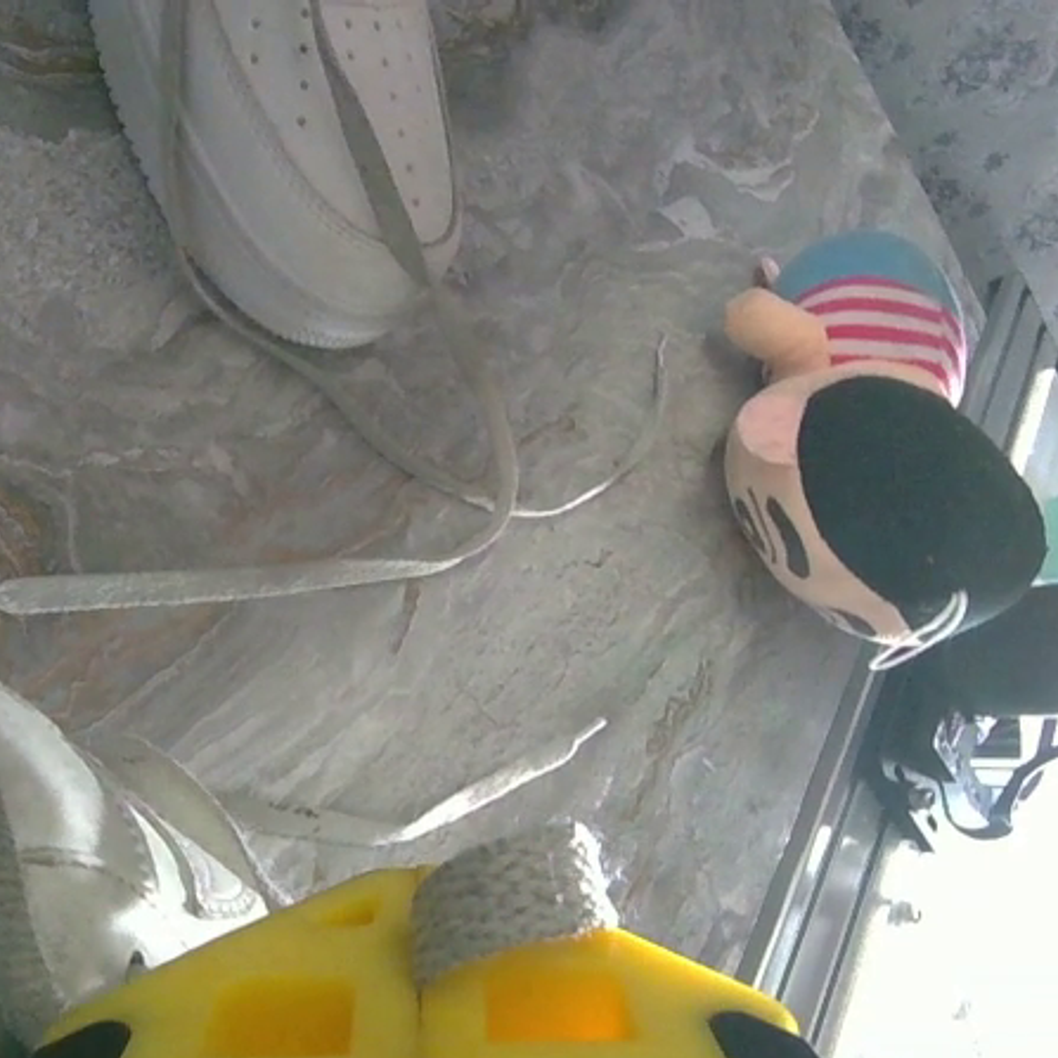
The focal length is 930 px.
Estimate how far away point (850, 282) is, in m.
0.367
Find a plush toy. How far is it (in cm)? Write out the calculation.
Location: (886, 510)
Endpoints: (732, 501), (959, 413)
Apparent size = sqrt((959 - 732)**2 + (501 - 413)**2) = 243 px
Actual size ~ 8.4 cm
Distance = focal length * actual size / apparent size = 930 * 8.4 / 243 = 32.1 cm
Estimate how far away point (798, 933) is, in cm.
36.9
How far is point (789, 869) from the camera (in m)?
0.371
